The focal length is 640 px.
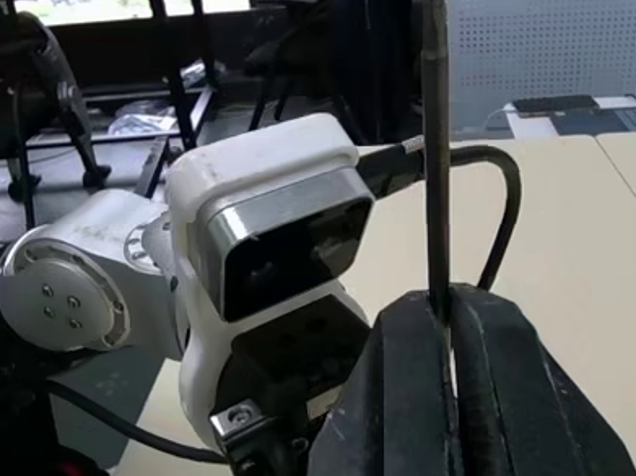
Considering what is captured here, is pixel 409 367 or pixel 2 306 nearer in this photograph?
pixel 409 367

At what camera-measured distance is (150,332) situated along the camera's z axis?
10.74 inches

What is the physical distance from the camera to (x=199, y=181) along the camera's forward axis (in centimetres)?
15.1

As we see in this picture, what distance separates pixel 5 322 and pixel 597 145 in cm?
63.9

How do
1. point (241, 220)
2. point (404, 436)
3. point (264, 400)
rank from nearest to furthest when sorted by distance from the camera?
point (404, 436) → point (241, 220) → point (264, 400)

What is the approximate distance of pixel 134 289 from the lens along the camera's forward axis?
10.26 inches

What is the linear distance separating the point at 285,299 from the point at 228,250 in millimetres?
43

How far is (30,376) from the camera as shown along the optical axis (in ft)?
1.03

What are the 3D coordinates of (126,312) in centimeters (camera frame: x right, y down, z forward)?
(-7.8, 3.1, 26.9)

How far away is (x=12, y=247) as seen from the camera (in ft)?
0.91

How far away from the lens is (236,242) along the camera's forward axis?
14.6 centimetres

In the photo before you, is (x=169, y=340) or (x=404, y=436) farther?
(x=169, y=340)

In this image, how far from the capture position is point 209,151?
0.16 metres

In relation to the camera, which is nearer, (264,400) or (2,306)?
(264,400)

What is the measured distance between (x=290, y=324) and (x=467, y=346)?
122mm

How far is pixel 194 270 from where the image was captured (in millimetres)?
170

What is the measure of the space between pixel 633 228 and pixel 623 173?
114 mm

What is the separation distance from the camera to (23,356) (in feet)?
1.00

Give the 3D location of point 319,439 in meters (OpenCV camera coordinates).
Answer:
(0.000, 0.022, 0.068)

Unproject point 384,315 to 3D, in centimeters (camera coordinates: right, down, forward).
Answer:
(0.9, 1.0, 8.4)

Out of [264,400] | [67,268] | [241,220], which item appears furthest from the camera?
[67,268]

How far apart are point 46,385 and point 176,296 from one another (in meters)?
0.11

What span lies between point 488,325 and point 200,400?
146 millimetres
